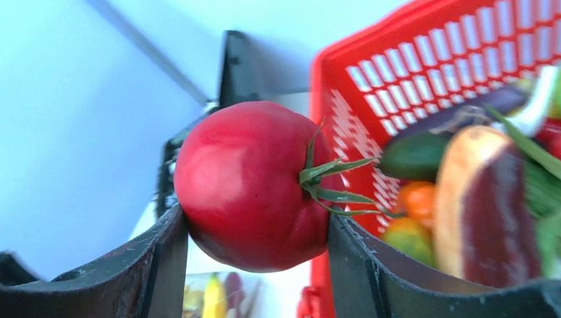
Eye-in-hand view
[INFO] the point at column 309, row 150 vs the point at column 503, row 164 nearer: the point at column 309, row 150
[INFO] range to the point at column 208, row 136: 12.6 centimetres
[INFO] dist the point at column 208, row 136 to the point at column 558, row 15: 39.7 centimetres
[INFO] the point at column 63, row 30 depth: 78.7 centimetres
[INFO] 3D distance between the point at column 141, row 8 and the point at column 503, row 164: 87.5 centimetres
